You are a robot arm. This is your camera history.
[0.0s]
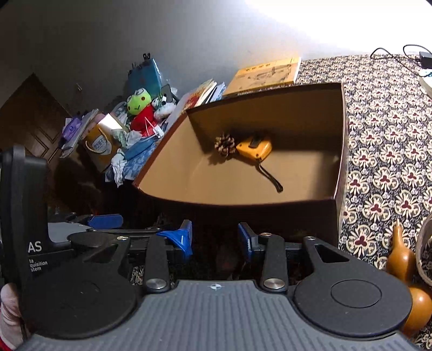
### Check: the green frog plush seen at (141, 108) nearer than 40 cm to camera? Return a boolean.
False

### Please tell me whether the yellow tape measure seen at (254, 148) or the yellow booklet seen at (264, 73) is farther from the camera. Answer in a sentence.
In terms of distance to the camera, between the yellow tape measure seen at (254, 148) and the yellow booklet seen at (264, 73) the larger belongs to the yellow booklet.

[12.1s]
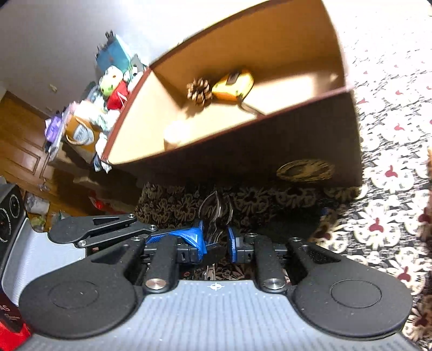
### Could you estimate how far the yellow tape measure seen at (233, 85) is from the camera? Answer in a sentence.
Relative to the camera, the yellow tape measure seen at (233, 85) sits at a depth of 28.0 cm.

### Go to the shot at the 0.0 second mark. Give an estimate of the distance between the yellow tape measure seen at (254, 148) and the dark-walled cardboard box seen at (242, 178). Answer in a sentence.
The 3D distance between the yellow tape measure seen at (254, 148) and the dark-walled cardboard box seen at (242, 178) comes to 5.8 cm.

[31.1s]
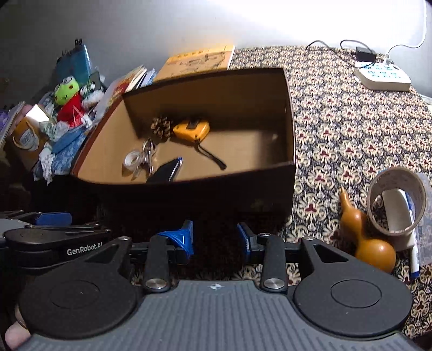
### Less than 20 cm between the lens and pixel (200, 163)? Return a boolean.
False

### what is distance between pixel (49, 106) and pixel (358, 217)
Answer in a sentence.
A straight line from pixel (49, 106) to pixel (358, 217) would be 107.0 cm long.

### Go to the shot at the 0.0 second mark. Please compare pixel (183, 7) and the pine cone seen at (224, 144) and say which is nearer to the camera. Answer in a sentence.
For pixel (183, 7) versus the pine cone seen at (224, 144), closer to the camera is the pine cone seen at (224, 144).

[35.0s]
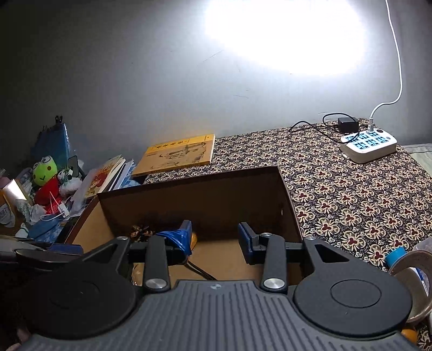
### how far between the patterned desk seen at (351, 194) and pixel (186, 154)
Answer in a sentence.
The 3D distance between the patterned desk seen at (351, 194) and pixel (186, 154) comes to 45.1 cm.

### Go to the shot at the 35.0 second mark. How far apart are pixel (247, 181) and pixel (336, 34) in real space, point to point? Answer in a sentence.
Pixel (336, 34) lies at a distance from pixel (247, 181) of about 58.1 cm.

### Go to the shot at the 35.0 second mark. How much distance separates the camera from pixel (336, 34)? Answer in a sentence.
Looking through the camera, pixel (336, 34) is about 42.9 cm away.

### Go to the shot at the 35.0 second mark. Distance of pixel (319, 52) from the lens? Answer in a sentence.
The camera sees pixel (319, 52) at a depth of 47.9 cm.

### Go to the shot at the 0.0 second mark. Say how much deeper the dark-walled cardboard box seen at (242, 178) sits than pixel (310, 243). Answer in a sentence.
Depth-wise, the dark-walled cardboard box seen at (242, 178) exceeds pixel (310, 243) by 27.5 cm.

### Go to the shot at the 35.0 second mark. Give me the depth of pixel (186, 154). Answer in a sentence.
The z-distance from the camera to pixel (186, 154) is 59.2 cm.

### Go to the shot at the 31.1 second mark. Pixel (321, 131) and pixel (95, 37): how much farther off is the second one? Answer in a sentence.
The camera's distance to pixel (95, 37) is greater than its distance to pixel (321, 131) by 26.3 cm.

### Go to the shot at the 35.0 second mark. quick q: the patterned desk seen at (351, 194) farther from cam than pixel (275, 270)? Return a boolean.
True

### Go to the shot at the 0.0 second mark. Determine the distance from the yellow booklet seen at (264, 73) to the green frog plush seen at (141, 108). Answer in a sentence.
The Euclidean distance from the yellow booklet seen at (264, 73) to the green frog plush seen at (141, 108) measures 55.2 cm.

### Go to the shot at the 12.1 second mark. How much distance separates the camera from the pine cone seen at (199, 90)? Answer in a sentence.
The picture puts the pine cone seen at (199, 90) at a depth of 31.5 cm.

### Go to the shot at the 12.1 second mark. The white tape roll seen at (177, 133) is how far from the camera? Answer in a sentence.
Measured from the camera, the white tape roll seen at (177, 133) is 33.4 cm away.

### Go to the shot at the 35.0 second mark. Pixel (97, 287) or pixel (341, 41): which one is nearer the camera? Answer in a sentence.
Comparing pixel (97, 287) with pixel (341, 41), the nearer to the camera is pixel (97, 287).

